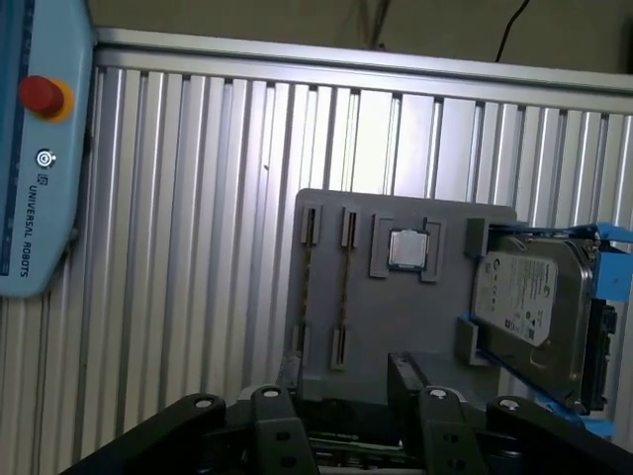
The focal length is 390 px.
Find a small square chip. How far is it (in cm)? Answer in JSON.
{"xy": [406, 250], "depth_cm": 35.1}
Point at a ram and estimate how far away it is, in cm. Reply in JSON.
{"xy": [343, 298], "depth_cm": 36.1}
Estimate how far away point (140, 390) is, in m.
0.38
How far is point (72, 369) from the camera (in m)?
0.38
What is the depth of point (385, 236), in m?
0.35
